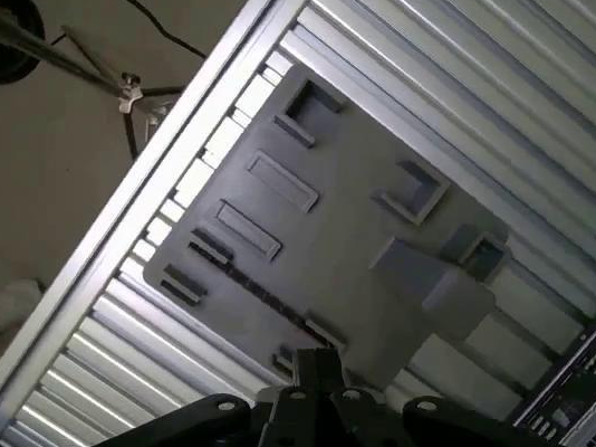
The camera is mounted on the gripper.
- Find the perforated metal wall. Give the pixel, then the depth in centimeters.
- I can't find the perforated metal wall in this picture.
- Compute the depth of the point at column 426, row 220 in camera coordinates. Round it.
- Roughly 35 cm from the viewpoint.
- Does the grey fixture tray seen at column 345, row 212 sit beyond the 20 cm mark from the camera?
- Yes
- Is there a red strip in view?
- No
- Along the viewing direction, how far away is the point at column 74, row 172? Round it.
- Its depth is about 110 cm.
